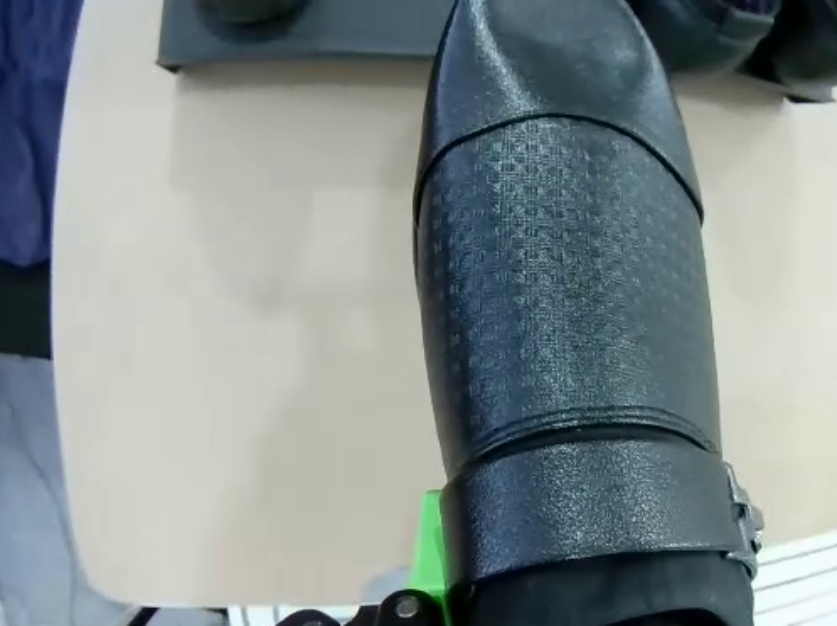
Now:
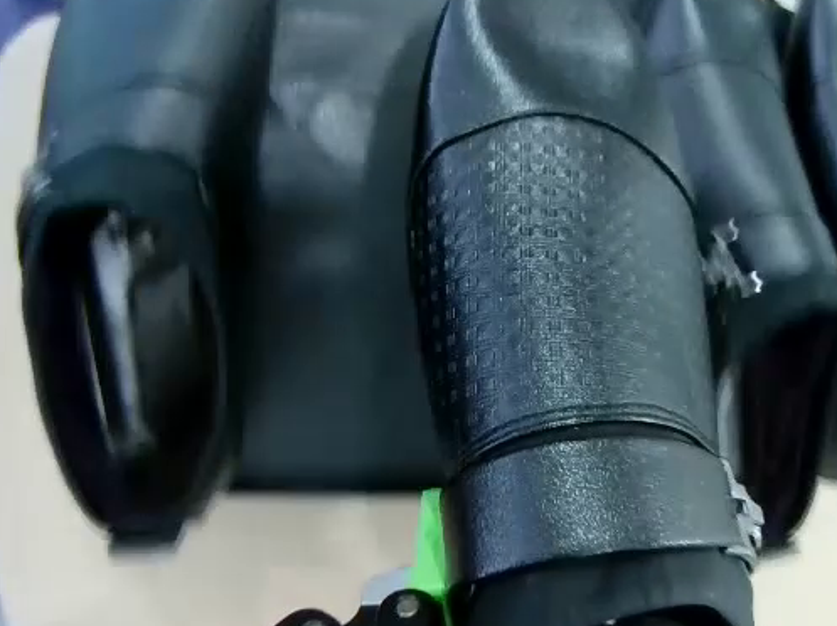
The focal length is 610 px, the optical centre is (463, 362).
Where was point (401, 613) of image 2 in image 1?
on the gripper
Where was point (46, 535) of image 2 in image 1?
[113, 185]
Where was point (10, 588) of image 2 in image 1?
[67, 244]
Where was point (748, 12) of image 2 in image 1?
out of view
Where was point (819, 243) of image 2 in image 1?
out of view
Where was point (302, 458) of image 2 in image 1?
[354, 33]
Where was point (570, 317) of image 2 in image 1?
moved
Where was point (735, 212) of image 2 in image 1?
out of view
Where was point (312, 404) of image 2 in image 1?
out of view
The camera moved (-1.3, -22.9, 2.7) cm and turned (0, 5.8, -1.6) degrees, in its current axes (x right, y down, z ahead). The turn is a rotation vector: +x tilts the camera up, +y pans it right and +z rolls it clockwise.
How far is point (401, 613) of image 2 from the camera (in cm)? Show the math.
Same point in image 1: it moves with the camera, so can't triangulate
Estimated depth ~ 10.6 cm
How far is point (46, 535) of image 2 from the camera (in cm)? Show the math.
Same point in image 1: (113, 185)
Lens distortion: too large to triangulate
Estimated depth ~ 29.6 cm
